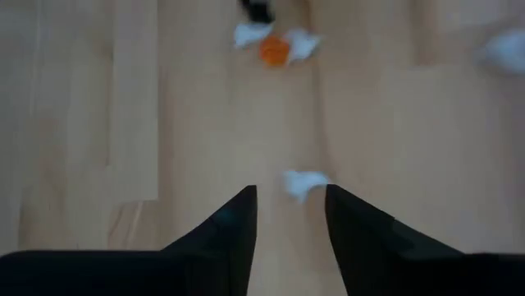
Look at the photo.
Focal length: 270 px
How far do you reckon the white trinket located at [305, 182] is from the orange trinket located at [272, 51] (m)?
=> 0.109m.
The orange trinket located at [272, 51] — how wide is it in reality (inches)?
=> 0.9in.
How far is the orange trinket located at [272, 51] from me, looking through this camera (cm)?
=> 21.6cm.
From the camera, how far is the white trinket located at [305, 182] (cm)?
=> 19.0cm.
